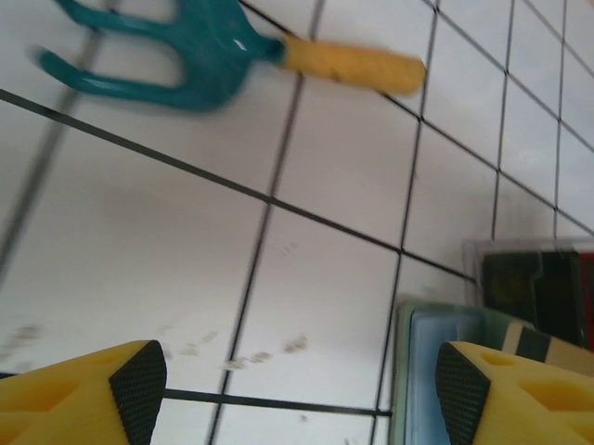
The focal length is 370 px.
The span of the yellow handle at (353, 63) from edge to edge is 0.022m.
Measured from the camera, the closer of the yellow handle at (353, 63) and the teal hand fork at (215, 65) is the teal hand fork.
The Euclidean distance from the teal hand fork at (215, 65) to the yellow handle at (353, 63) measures 0.080m.
